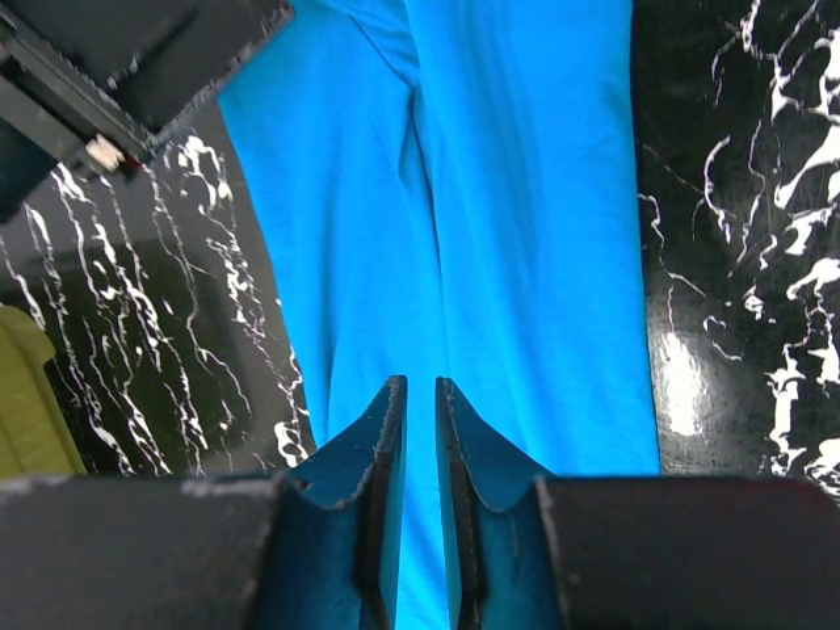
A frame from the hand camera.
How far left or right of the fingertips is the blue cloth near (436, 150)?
right by 0.3 inches
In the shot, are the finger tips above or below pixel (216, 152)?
below
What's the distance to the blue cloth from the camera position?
around 9.1 inches
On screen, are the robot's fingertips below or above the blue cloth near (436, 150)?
below
